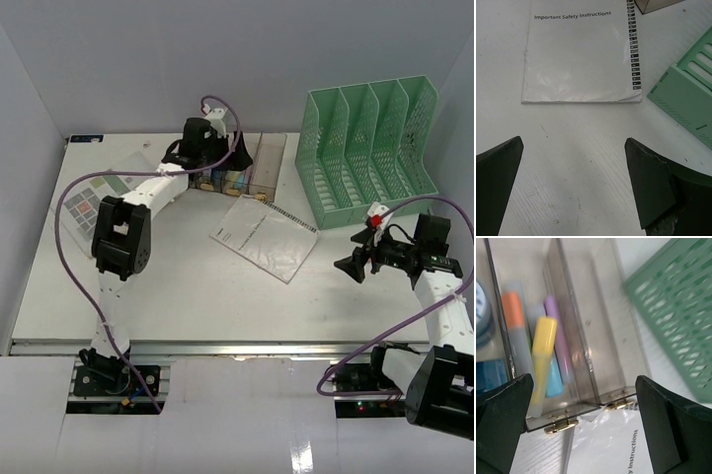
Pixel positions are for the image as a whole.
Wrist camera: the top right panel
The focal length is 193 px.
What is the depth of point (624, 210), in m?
0.254
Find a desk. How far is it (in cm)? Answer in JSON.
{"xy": [571, 196], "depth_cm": 25.9}
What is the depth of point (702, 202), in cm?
5.6
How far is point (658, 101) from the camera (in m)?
0.282
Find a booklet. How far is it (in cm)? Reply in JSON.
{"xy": [576, 54], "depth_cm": 31.2}
